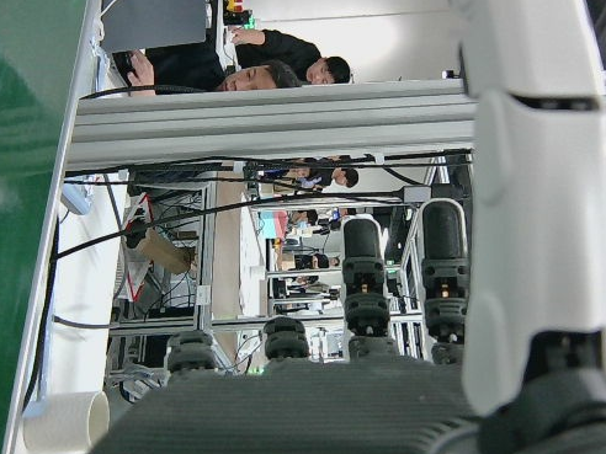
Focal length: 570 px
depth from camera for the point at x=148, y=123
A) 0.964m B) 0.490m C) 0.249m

B

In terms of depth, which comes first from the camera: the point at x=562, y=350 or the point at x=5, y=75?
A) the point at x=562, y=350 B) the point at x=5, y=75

A

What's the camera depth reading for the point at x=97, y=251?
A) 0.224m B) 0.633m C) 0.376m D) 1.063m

D

